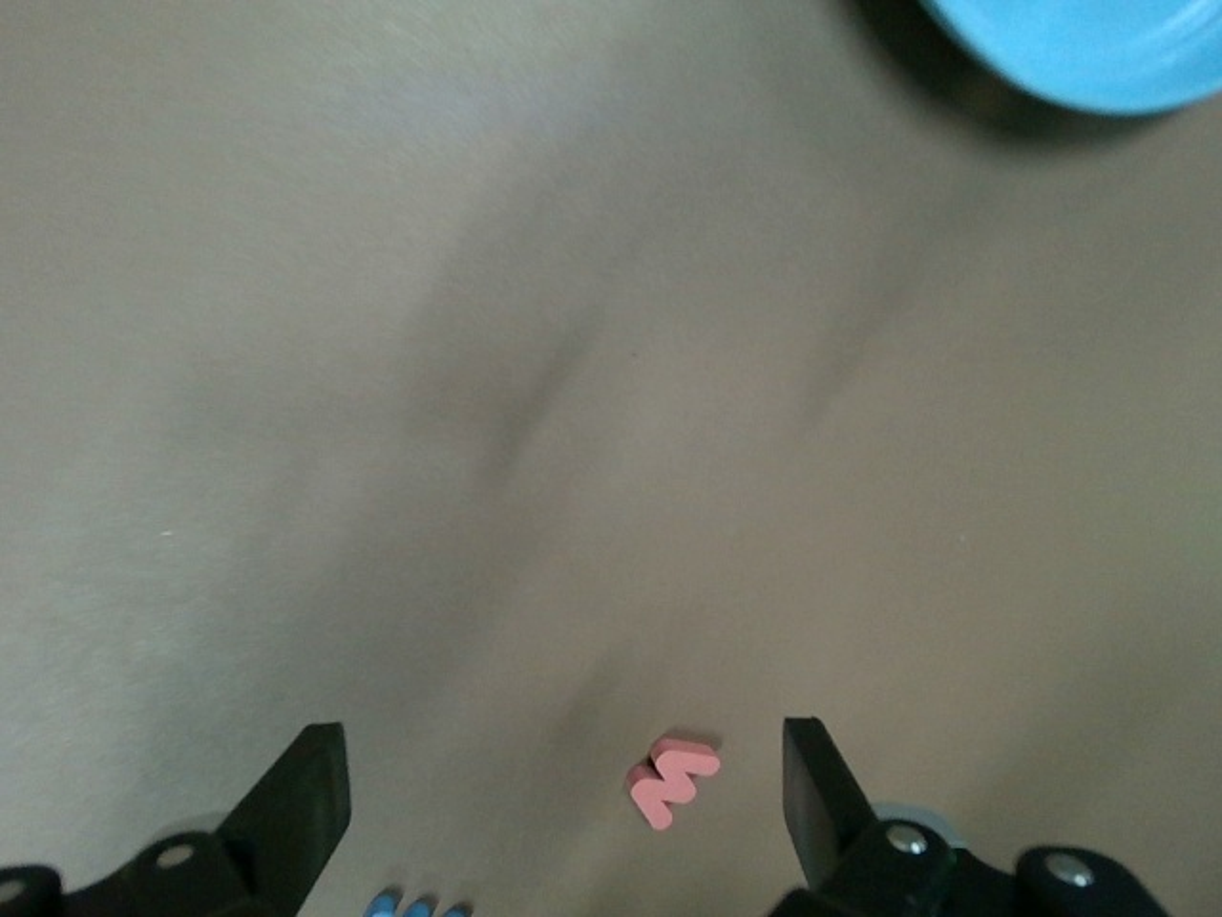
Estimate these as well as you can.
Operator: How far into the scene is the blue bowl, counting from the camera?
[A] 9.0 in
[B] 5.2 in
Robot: [A] 9.0 in
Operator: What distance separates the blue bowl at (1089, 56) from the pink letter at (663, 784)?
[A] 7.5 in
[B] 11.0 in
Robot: [B] 11.0 in
